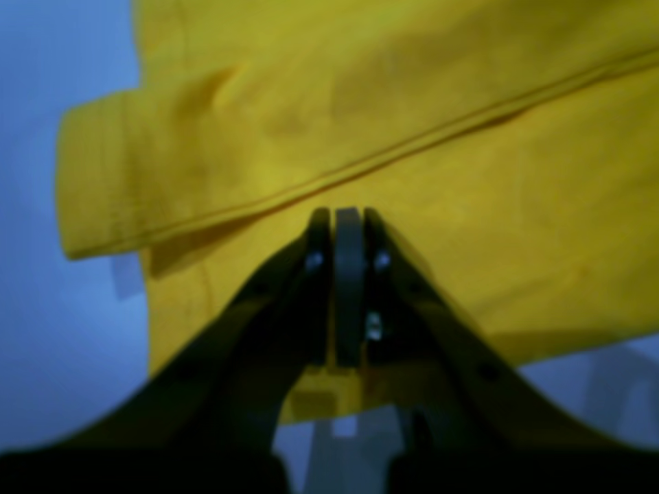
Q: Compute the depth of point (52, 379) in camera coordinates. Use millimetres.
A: 152 mm or so.
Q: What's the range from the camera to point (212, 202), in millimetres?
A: I'd estimate 146 mm.
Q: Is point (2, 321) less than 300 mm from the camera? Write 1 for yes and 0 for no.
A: 1
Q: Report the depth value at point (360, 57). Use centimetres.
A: Approximately 13.6 cm.
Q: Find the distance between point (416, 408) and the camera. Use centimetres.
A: Depth: 8.2 cm.
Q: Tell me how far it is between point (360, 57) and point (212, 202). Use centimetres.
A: The distance is about 7.7 cm.
